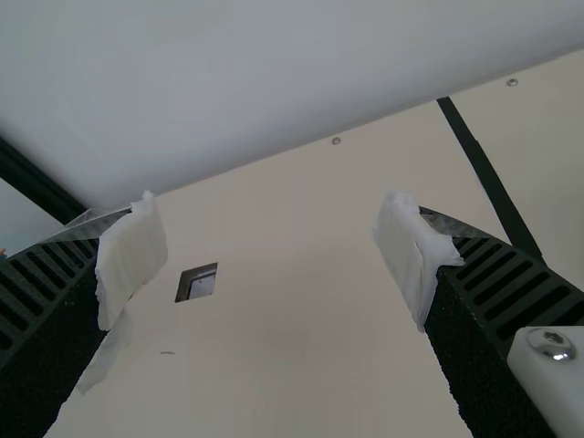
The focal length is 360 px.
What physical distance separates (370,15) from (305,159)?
8.58 inches

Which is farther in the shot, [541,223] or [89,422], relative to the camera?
[89,422]

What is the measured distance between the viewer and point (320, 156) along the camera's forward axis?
0.55 metres

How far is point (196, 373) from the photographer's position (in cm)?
39.6

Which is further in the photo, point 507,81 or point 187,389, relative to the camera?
point 507,81

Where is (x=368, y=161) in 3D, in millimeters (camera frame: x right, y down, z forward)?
(105, -79, 501)

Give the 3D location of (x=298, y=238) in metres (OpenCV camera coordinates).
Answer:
(0.008, 0.026, 0.463)

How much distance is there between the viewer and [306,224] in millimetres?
474

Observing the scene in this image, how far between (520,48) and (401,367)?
1.604 feet

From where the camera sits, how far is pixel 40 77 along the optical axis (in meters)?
0.54

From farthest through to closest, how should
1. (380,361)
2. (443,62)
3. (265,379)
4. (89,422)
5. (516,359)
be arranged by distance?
(443,62)
(89,422)
(265,379)
(380,361)
(516,359)

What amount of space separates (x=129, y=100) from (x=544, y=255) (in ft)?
1.95

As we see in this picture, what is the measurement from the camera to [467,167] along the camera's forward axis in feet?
1.41

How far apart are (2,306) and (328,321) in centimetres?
33.2

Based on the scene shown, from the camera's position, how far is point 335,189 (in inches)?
19.36

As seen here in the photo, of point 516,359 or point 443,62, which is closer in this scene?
point 516,359

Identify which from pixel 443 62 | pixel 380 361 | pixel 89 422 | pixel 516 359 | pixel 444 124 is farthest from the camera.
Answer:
pixel 443 62

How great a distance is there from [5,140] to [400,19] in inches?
26.39

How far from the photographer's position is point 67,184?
27.28 inches

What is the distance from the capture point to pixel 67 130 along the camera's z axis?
605 millimetres

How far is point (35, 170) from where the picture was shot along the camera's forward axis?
64.2cm

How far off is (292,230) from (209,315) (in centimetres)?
15.0

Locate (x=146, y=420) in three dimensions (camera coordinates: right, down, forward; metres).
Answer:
(-0.158, 0.218, 0.383)
